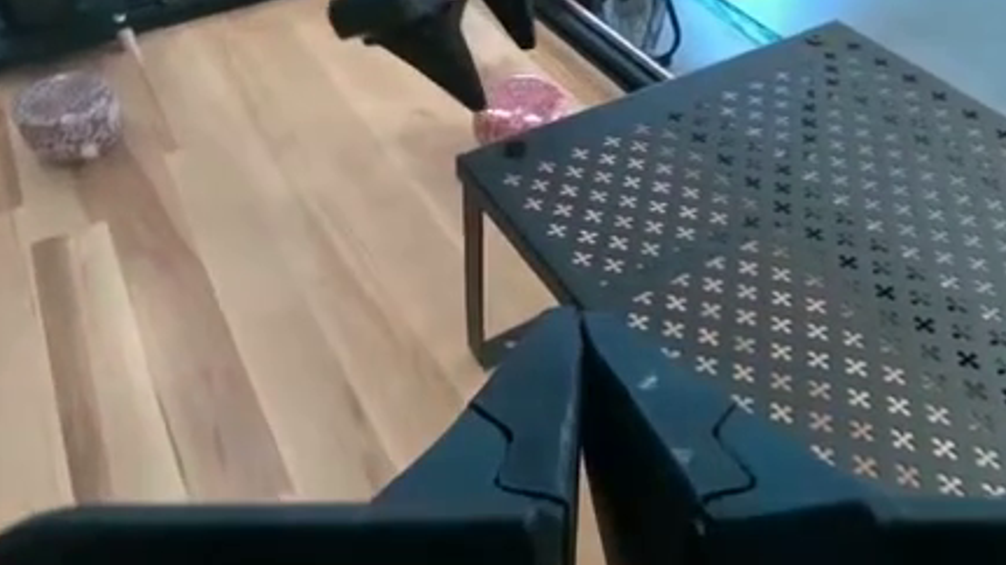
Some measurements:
> width check, the pink patterned holder located at [68, 113] vs 1 inch: is it wider
yes
> Guess how far the pink patterned holder located at [68, 113] is from the lens.
Looks like 19.3 inches.
